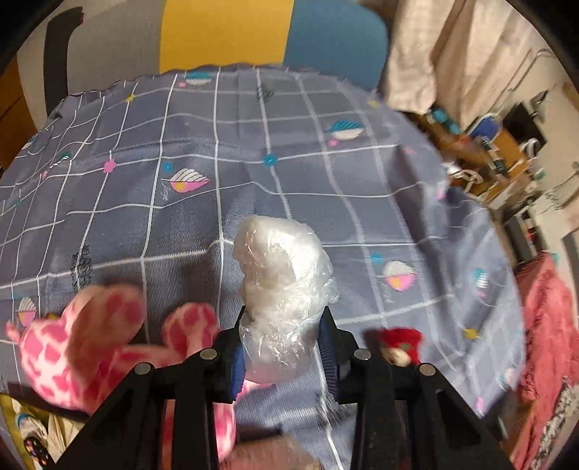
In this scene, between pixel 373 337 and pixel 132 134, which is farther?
pixel 132 134

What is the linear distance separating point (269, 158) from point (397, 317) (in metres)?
0.346

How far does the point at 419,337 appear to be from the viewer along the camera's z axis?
0.703 ft

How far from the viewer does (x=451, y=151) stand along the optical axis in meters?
0.636

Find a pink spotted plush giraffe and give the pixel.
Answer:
(90, 336)

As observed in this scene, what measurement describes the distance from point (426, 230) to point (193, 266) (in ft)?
1.166

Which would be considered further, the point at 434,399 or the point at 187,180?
the point at 187,180

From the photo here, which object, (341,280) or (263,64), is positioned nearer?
(341,280)

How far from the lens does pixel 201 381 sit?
0.061 metres

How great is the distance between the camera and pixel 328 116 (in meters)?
0.403

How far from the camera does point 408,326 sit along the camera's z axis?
0.271 m

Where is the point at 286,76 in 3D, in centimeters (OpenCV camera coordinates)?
(0.6, -46.8, 45.4)

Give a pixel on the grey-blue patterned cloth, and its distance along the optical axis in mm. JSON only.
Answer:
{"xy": [325, 181], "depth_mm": 374}

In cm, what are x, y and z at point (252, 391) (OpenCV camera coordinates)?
(-3.2, 13.9, 19.0)

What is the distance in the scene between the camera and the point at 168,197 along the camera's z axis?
0.292m

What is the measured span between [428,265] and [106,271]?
0.469 metres

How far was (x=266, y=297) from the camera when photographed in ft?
0.354

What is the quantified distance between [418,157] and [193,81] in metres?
0.545

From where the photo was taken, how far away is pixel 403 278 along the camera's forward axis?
304mm
